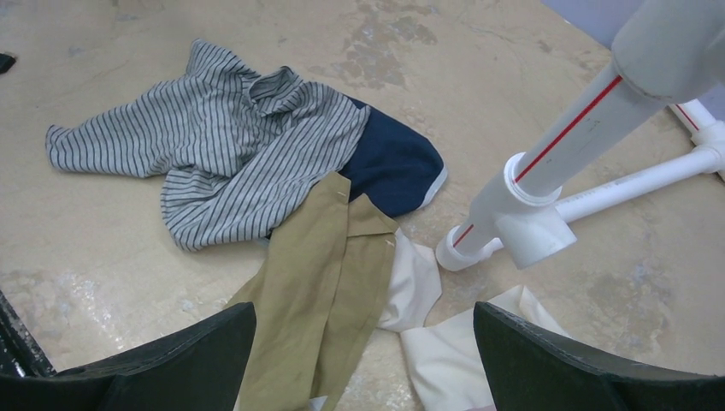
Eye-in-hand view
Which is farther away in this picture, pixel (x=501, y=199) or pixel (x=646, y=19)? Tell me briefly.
Pixel (x=501, y=199) is the farther one.
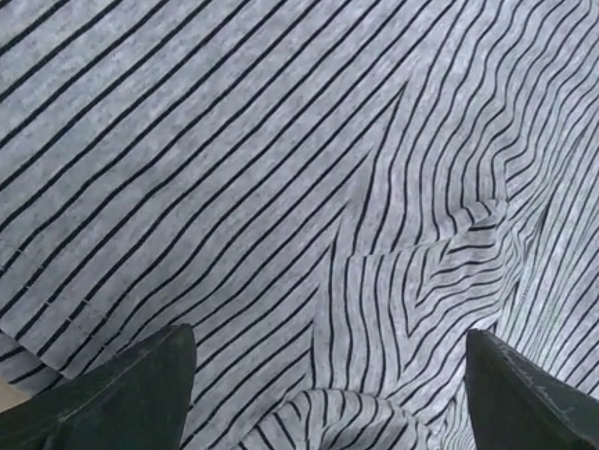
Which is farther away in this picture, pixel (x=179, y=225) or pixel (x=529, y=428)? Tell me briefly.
Pixel (x=179, y=225) is the farther one.
